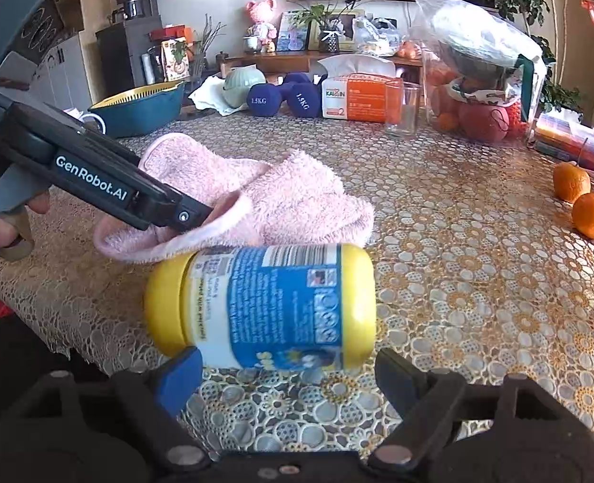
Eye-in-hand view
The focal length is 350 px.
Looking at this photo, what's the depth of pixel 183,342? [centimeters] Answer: 13.0 centimeters from the camera.
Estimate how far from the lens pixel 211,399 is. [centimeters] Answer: Depth: 16.8 centimeters.
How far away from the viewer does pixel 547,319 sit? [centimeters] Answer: Maybe 19.2 centimeters.
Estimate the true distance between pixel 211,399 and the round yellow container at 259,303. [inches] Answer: Roughly 3.1 inches.
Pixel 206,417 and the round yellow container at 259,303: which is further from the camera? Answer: My answer is pixel 206,417.
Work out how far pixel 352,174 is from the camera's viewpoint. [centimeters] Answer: That's 37.9 centimeters.
